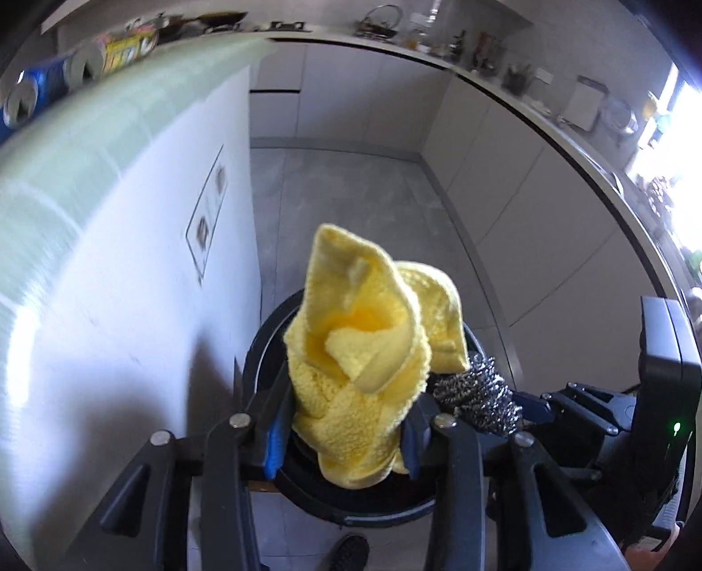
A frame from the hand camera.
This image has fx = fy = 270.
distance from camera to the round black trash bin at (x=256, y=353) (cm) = 21.5
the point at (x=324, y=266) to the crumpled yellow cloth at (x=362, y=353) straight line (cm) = 3.0
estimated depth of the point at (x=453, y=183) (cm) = 137.4
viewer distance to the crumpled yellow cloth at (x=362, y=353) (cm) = 8.4
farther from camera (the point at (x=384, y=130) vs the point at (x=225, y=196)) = point at (x=384, y=130)
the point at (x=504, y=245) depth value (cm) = 102.8
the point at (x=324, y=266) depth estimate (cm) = 8.2
